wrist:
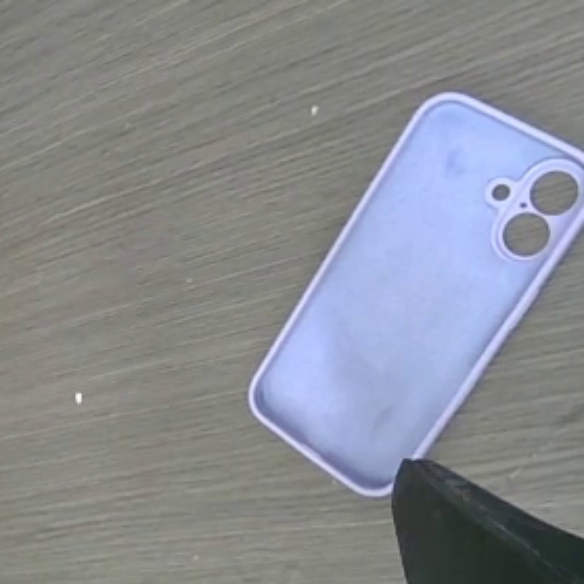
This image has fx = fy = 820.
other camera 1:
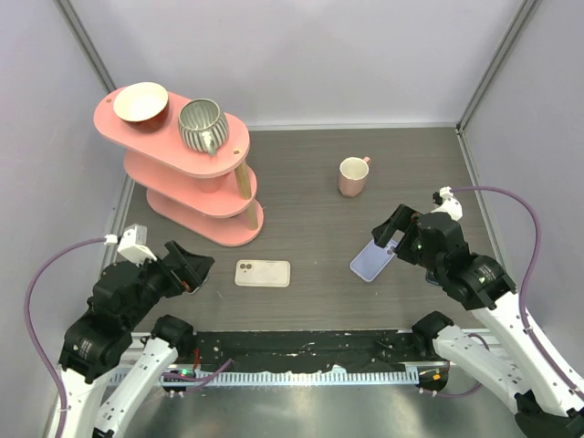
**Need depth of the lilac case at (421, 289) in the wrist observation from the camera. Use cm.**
32.4 cm.

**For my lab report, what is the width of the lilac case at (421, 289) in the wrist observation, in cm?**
The lilac case at (421, 289) in the wrist observation: about 7.7 cm.

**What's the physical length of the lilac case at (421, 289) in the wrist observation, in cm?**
Looks like 15.3 cm.

